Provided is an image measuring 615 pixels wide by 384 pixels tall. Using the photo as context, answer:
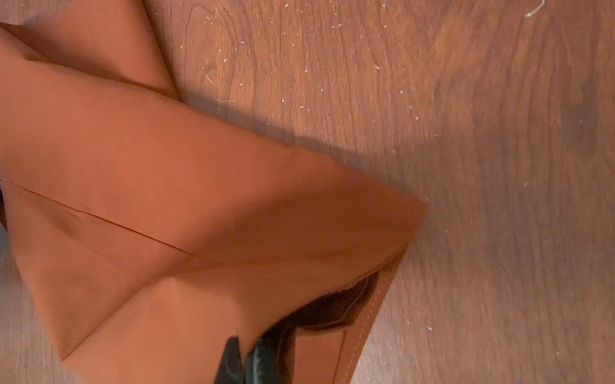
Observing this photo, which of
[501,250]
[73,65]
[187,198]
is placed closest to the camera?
[501,250]

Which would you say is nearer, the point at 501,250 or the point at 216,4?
the point at 501,250

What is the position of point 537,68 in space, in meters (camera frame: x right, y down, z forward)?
(0.118, -0.062, 0.186)

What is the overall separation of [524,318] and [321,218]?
0.111 metres

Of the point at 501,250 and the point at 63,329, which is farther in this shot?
the point at 63,329

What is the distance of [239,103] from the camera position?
214 millimetres

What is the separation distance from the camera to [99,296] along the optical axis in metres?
0.216

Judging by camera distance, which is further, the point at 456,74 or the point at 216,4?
the point at 216,4

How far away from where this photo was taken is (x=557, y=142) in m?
0.183

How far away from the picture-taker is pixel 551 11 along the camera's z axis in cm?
18.7

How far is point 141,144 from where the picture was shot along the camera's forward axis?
0.689ft

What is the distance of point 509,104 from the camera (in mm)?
188

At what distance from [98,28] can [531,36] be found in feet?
0.982

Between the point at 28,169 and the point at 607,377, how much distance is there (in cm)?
39.9

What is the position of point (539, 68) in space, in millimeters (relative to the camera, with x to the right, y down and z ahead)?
(119, -61, 186)

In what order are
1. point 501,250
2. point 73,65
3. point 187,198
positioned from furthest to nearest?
point 73,65 > point 187,198 > point 501,250

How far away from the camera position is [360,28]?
0.203m

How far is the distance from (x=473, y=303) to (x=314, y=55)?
6.44 inches

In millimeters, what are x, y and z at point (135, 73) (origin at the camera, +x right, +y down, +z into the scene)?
(-136, -87, 221)

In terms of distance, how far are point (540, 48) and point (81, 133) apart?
0.995ft

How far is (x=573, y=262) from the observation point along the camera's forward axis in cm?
18.0

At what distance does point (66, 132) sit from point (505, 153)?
0.302 meters

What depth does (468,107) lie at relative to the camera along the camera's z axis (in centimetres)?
19.1
